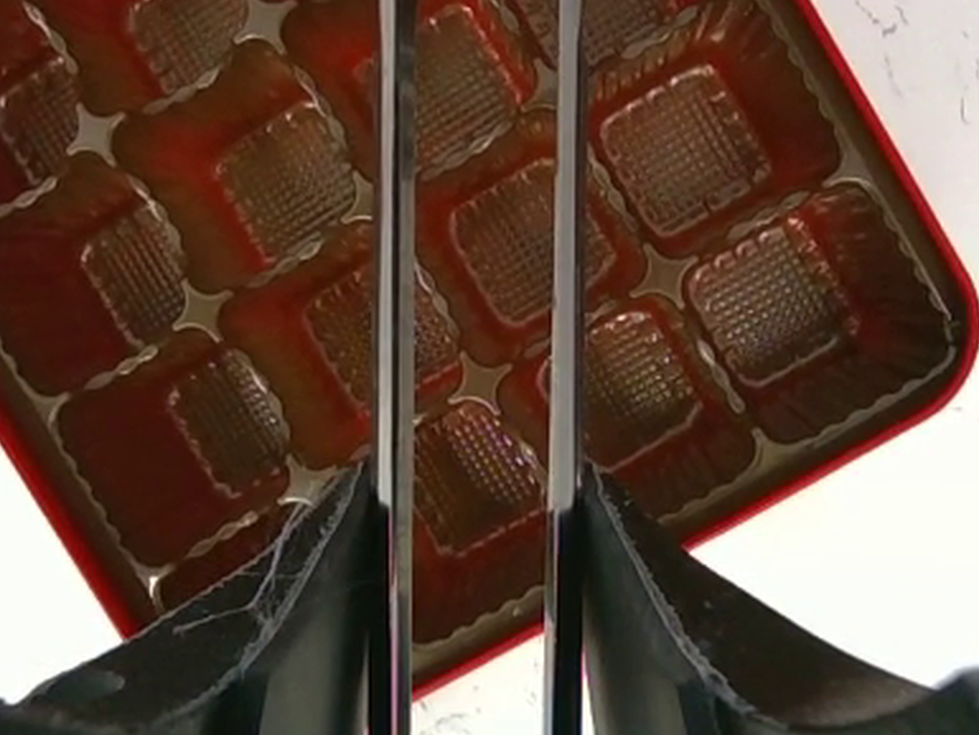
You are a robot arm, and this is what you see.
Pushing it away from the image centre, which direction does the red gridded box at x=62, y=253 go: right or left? left
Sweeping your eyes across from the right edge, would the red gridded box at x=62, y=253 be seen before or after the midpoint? after
